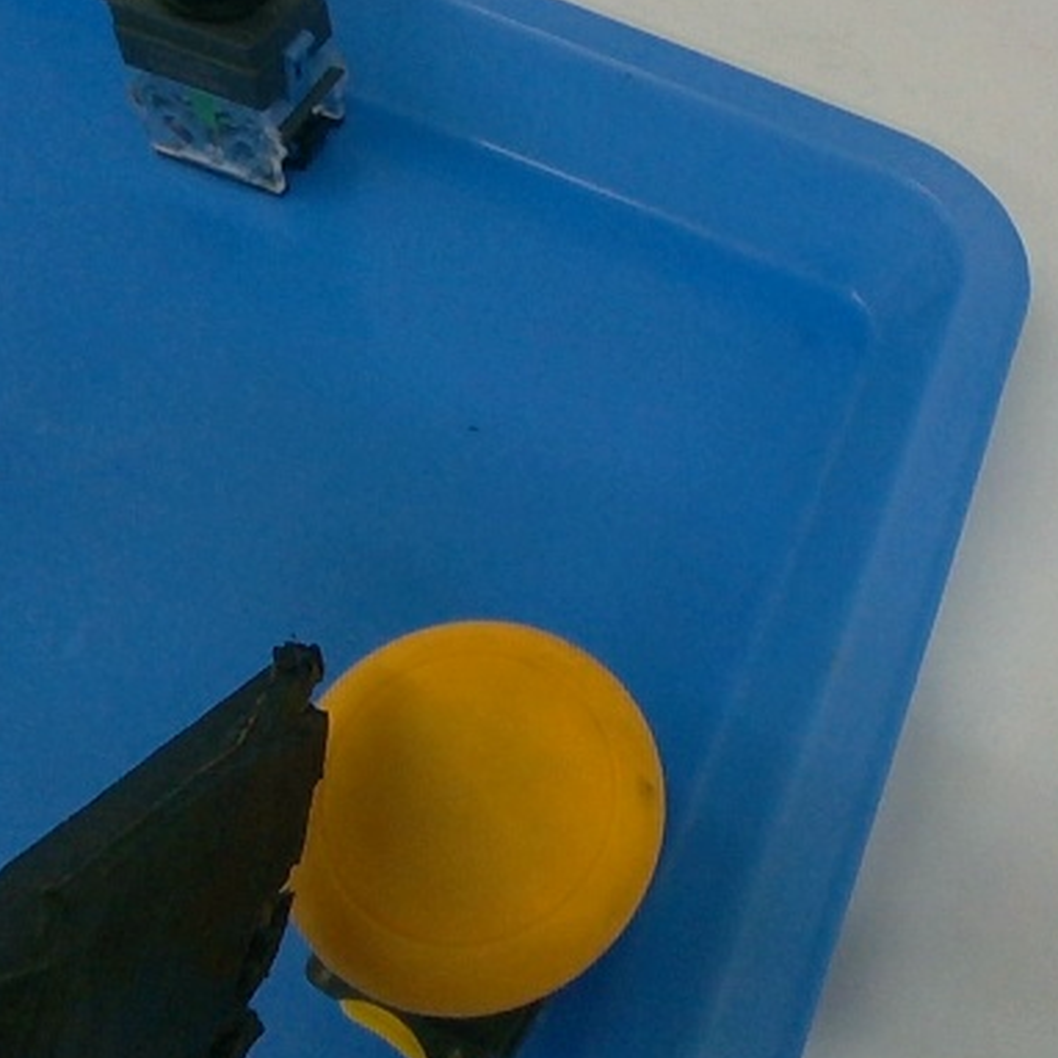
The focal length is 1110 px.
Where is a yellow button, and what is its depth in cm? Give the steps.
Position in the image: (484, 810)
Opposite edges: (453, 1017), (516, 625)
Size in the image = √((516 - 453)² + (1017 - 625)²) = 397 px
Physical size ≈ 3.7 cm
Distance from the camera = focal length × physical size / size in the image = 1110 × 3.7 / 397 = 10.3 cm
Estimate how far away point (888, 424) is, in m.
0.211
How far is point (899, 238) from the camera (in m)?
0.236
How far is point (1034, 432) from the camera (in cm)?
24.1
